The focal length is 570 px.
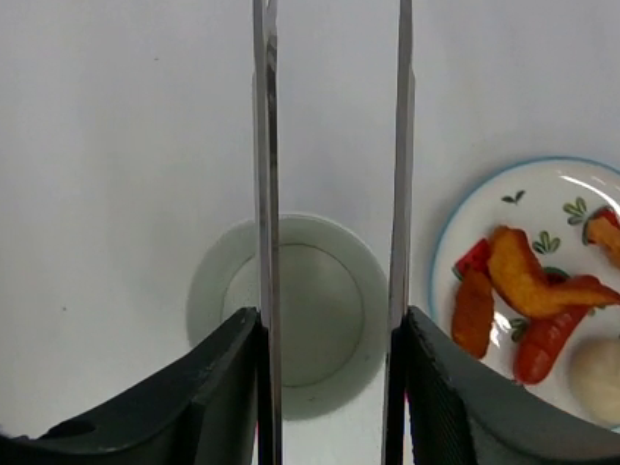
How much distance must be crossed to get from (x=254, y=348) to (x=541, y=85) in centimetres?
40.6

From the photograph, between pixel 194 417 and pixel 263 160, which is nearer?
pixel 194 417

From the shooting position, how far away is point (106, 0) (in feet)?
1.503

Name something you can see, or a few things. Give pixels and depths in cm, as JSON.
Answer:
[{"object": "food", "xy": [538, 292], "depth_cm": 39.1}, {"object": "plate", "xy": [538, 175], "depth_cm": 43.5}, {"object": "lunch box", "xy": [326, 307], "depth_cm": 42.2}]

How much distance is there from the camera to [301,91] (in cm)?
45.1

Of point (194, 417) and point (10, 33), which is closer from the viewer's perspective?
point (194, 417)

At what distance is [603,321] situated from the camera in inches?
16.67

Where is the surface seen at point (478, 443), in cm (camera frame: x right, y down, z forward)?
(2.1, 2.6, 7.0)

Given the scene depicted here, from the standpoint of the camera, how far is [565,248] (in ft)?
1.412

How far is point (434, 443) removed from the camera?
0.102 meters

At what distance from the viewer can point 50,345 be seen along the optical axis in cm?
42.1

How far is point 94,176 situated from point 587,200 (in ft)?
1.238

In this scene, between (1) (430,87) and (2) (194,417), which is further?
(1) (430,87)

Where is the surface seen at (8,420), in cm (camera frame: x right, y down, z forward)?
(-21.8, 13.6, 41.3)

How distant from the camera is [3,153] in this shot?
44.0cm

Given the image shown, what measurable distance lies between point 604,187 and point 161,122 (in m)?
0.344

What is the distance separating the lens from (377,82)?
453mm

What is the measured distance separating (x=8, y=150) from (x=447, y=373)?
0.435 meters
